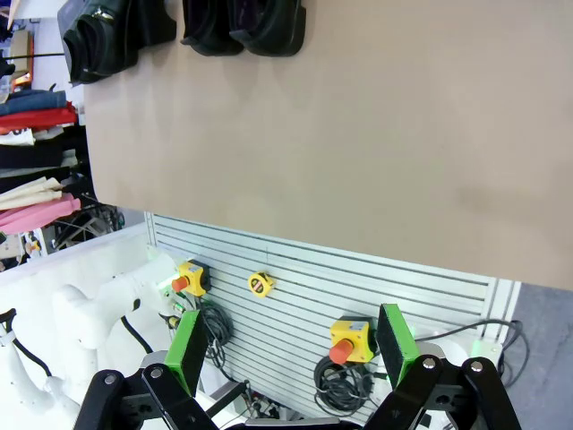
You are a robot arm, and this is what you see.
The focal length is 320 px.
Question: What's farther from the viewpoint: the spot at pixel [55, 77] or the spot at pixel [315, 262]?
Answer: The spot at pixel [55, 77].

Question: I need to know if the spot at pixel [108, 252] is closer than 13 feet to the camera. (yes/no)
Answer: Yes.

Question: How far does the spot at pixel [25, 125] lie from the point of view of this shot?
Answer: 4.1 feet.

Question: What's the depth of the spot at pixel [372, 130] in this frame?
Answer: 1.3 feet.

